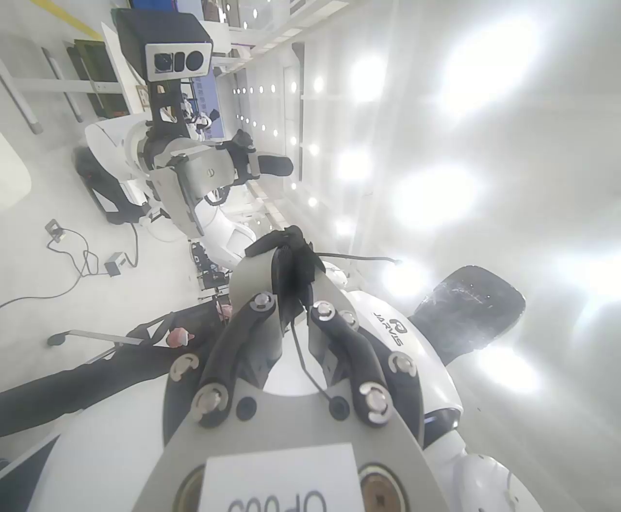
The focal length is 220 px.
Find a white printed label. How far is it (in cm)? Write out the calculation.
Pixel: (283, 478)
Endpoints: (203, 477), (358, 477)
Apparent span = 358 − 203 = 155 px
Actual span ≈ 3.5 cm
Depth = focal length × actual span / apparent span = 220 × 3.5 / 155 = 5.0 cm
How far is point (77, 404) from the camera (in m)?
0.691
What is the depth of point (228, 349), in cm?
7.3
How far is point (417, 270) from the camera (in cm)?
431.9
